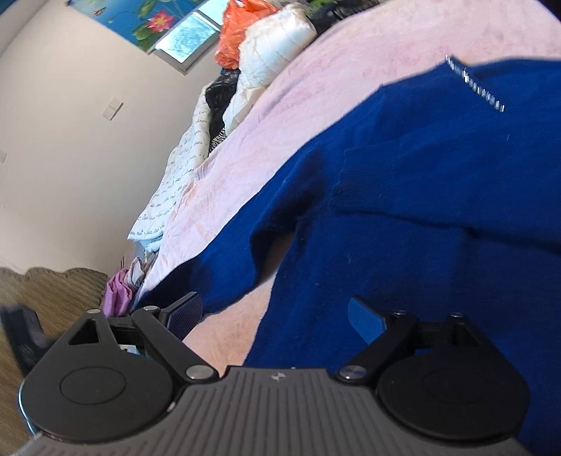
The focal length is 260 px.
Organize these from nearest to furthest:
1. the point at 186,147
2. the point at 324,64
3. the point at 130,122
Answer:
the point at 324,64 → the point at 186,147 → the point at 130,122

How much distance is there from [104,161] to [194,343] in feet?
6.61

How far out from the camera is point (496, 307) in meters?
0.09

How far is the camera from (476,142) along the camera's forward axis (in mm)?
138

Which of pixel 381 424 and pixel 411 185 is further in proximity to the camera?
pixel 411 185

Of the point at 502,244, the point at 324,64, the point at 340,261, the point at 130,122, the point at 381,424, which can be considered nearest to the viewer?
the point at 381,424

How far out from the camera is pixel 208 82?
73.30 inches

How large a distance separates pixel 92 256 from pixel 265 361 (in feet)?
7.39

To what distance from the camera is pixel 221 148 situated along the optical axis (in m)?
0.66

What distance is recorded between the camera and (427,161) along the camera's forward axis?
0.17 m

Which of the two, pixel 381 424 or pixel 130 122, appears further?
pixel 130 122

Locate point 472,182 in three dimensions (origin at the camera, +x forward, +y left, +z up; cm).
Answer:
(13.2, -12.4, 3.4)

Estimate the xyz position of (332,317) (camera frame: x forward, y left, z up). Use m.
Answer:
(0.167, -0.036, -0.056)

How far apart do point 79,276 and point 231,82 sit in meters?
1.59

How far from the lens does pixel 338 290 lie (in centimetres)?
17.6

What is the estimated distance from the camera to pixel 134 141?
1.75m

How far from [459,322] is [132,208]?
87.36 inches

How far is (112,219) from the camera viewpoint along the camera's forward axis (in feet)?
5.98

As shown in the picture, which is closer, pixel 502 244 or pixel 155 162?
pixel 502 244

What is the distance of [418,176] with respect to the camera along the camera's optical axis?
0.17m

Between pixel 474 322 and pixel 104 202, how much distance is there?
2.26m

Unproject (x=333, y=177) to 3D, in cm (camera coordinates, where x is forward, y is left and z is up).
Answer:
(24.3, -5.3, 5.5)

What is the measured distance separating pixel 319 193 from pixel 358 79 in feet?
0.68
